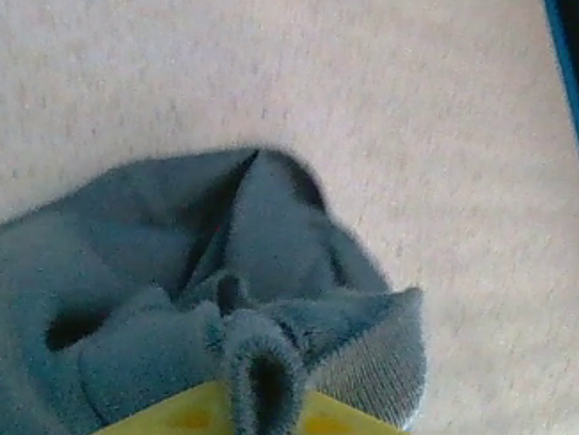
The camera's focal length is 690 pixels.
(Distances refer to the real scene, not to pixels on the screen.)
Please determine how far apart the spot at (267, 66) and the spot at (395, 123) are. 0.129 meters
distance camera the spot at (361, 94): 0.535 meters
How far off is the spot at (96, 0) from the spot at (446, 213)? 0.321 meters
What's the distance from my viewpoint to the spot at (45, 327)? 0.290 meters
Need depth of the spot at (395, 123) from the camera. 0.555 meters
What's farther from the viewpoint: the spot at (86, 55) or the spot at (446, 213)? the spot at (446, 213)
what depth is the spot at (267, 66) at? 0.478 meters
